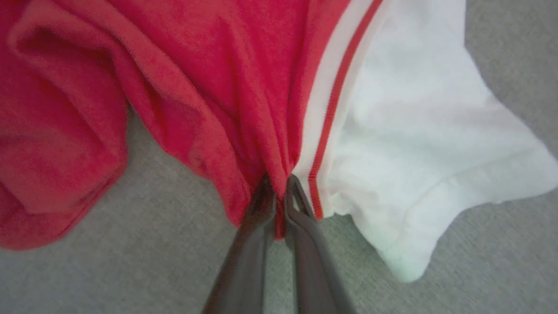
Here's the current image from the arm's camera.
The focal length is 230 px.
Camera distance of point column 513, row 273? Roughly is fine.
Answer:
12cm
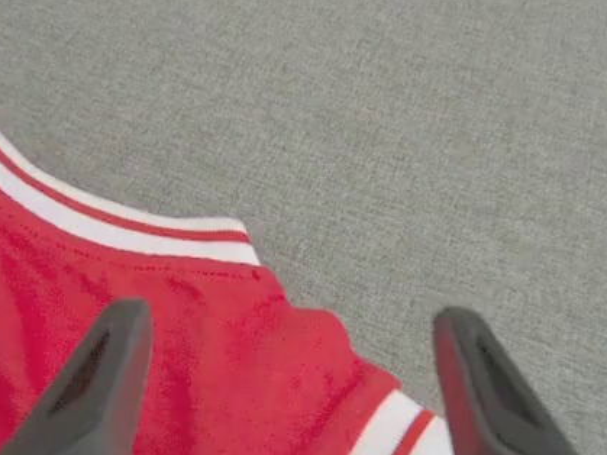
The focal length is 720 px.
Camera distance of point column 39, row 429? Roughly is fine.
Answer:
8cm
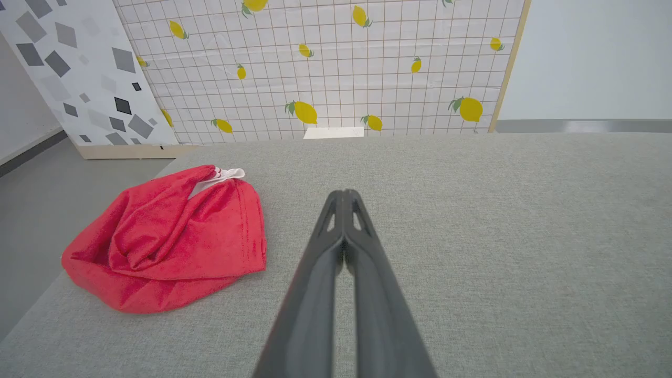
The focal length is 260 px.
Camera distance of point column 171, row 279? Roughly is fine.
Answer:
22cm
